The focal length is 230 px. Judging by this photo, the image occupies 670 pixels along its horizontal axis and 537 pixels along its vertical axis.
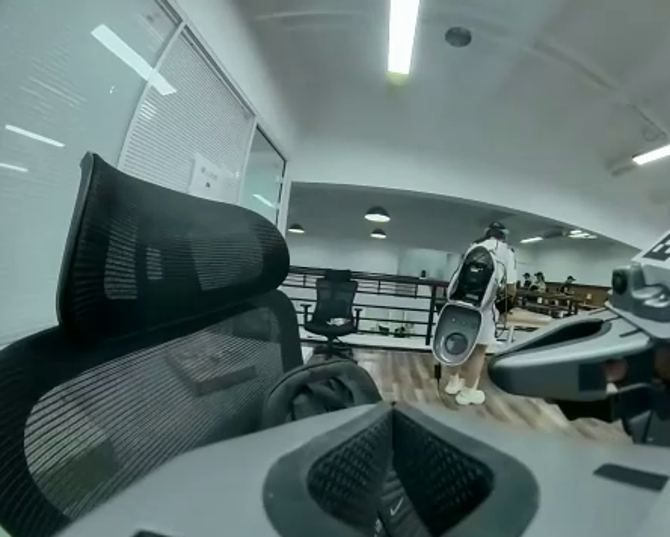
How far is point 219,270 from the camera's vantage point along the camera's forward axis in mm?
322

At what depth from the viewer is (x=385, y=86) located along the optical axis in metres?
2.63

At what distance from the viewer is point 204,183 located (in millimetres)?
1553

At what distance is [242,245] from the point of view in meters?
0.36

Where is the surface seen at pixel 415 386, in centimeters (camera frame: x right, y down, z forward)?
(73.9, 114.0, 190.1)

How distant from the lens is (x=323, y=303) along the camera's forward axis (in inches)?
105.88

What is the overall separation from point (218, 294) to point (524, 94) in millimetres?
3909

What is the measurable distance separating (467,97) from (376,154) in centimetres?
153.3

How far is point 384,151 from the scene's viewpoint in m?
2.80

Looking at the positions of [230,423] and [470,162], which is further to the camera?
[470,162]

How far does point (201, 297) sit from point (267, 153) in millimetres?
2619

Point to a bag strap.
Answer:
(397, 501)

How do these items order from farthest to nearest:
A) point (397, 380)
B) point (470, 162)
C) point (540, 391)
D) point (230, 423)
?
point (470, 162), point (397, 380), point (230, 423), point (540, 391)

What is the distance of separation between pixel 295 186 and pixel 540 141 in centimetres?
368.5

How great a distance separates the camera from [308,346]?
114.30 inches

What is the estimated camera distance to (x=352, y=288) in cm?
277.5

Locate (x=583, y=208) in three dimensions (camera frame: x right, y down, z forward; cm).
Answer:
(372.5, -105.5, 220.0)

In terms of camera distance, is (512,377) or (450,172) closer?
(512,377)
